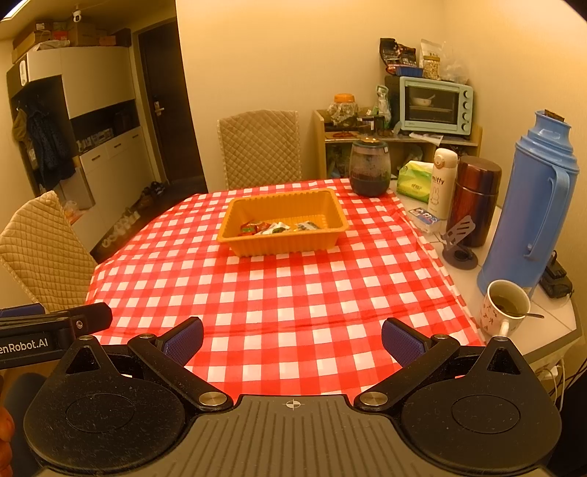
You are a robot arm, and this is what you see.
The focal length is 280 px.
Q1. Suppose the lens faces north horizontally: is the dark red metal flask more to the east or west of the image centre?
A1. east

Q2. To drag the dark red metal flask away from the centre of the photo, which way should it be pulled, right or left?
A2. right

